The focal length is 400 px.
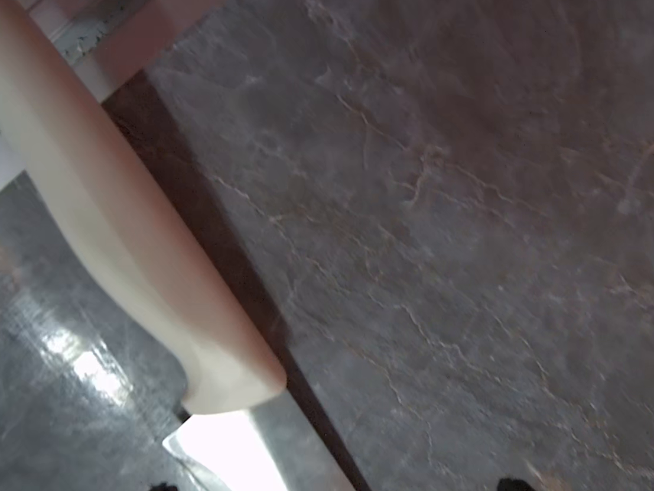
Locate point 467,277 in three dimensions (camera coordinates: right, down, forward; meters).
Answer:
(0.055, 0.012, 0.151)

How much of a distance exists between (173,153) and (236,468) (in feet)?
0.359

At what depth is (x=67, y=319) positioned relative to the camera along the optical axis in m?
0.134

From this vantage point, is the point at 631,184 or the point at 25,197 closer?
the point at 25,197

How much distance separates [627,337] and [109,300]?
0.208 m

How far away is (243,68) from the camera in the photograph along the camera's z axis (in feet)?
0.420

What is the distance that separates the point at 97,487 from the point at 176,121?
0.129m

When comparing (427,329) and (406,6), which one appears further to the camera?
(427,329)

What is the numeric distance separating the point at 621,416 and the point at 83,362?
0.744 feet

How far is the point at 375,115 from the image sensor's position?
136 mm

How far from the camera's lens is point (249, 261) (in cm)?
13.9

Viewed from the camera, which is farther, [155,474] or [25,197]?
[155,474]

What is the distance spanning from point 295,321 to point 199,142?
2.57 inches

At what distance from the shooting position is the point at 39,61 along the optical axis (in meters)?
0.102

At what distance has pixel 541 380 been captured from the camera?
16.5 cm

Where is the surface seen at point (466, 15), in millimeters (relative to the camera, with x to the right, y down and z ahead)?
(46, -70, 134)

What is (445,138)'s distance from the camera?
14.0cm

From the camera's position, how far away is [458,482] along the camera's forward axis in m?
0.169

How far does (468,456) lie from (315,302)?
0.097 metres

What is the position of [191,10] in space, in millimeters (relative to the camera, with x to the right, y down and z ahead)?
(-40, -65, 124)

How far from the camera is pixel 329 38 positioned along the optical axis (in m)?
0.130
